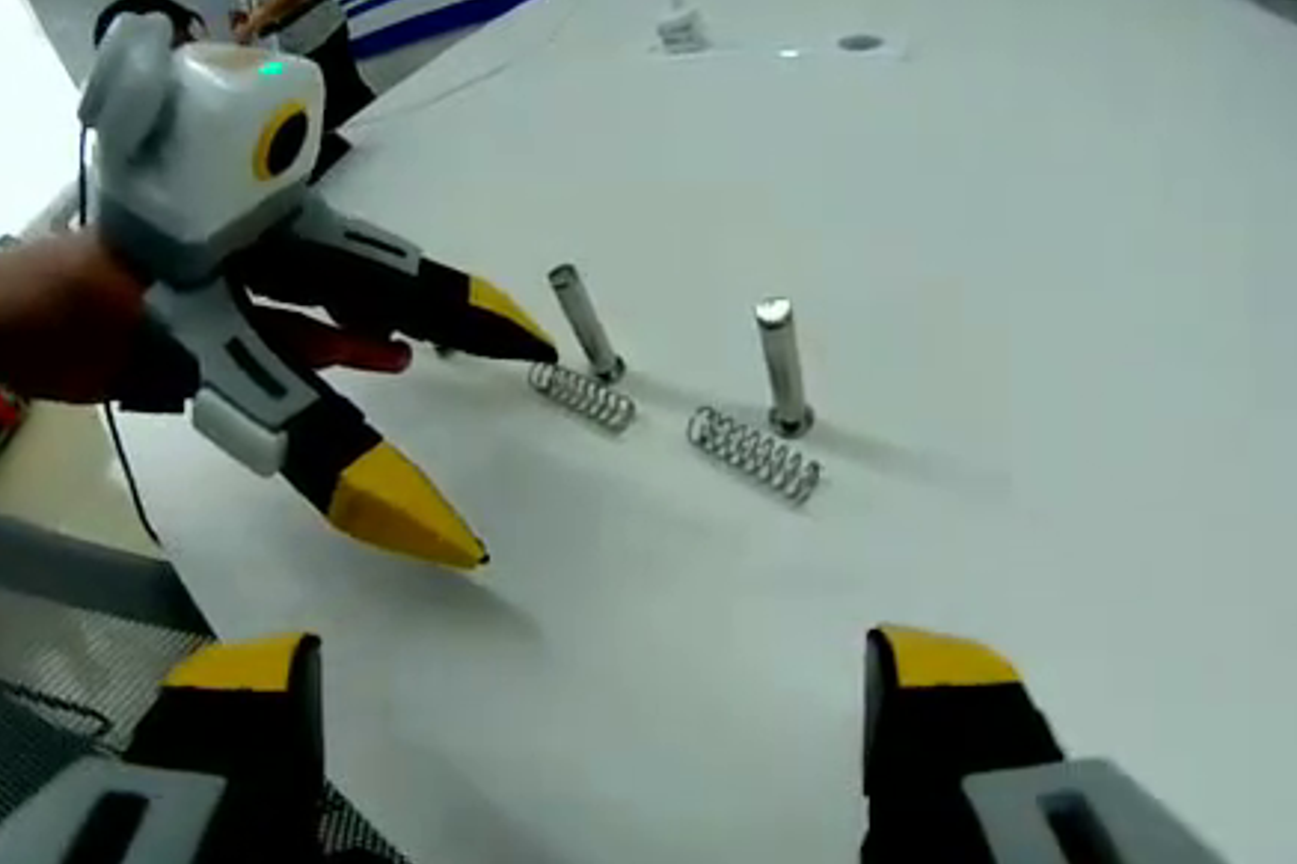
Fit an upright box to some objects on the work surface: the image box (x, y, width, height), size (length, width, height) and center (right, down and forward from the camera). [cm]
- silver metal pin: [757, 297, 56, 139], [1.3, 0.9, 5.7], [4.7, -1.8, 21.1] cm

